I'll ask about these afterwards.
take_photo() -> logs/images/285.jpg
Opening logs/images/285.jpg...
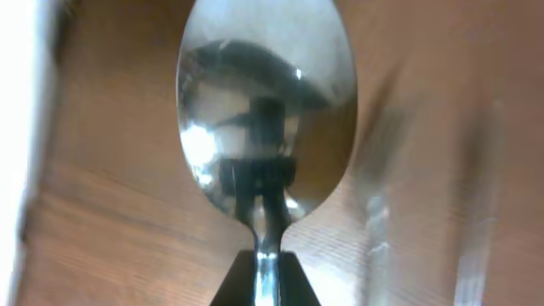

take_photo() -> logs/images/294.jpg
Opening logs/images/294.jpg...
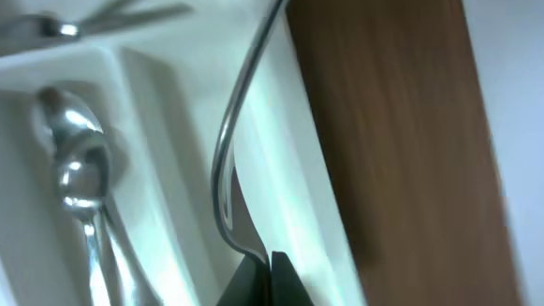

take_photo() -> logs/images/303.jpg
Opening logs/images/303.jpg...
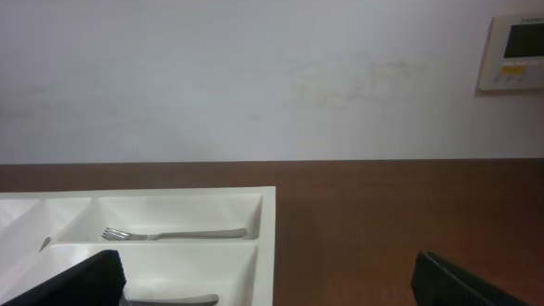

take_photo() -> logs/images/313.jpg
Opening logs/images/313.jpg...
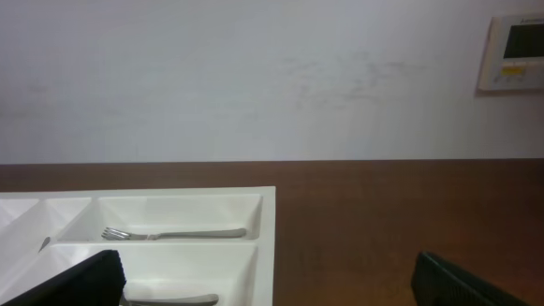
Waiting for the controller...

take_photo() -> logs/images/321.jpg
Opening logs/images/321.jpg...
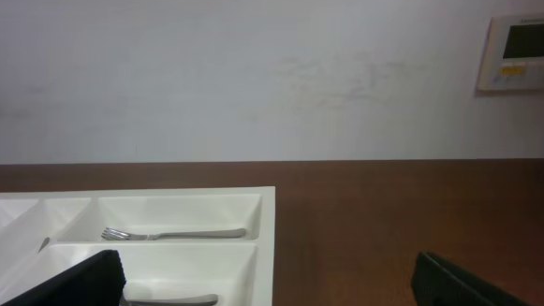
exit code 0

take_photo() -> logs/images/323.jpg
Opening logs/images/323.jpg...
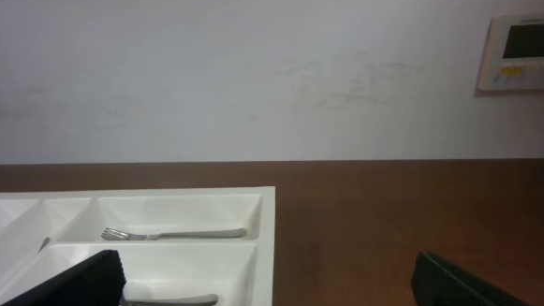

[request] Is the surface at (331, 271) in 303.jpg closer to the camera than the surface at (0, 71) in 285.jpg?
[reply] no
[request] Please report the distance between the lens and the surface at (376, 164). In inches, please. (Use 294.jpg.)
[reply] roughly 11.6 inches
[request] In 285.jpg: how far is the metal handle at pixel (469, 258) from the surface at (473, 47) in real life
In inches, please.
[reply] roughly 4.7 inches
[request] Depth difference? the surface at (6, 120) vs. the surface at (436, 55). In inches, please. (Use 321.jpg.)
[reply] roughly 4.4 inches
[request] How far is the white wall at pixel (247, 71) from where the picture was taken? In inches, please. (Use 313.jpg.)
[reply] roughly 22.5 inches
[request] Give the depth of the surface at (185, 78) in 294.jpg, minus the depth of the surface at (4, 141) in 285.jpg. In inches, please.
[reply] 3.3 inches
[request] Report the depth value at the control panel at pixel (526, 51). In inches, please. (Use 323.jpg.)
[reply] roughly 20.3 inches
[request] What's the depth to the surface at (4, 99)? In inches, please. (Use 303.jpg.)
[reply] roughly 24.8 inches
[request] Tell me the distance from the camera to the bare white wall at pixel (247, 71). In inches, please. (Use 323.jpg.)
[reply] roughly 22.5 inches
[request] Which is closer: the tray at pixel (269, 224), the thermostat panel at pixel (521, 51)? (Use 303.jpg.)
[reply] the tray
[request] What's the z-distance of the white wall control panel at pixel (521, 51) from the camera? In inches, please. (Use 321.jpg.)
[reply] roughly 20.3 inches
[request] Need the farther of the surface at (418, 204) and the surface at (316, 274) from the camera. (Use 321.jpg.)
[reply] the surface at (418, 204)
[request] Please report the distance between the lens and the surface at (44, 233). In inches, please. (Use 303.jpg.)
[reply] roughly 16.9 inches
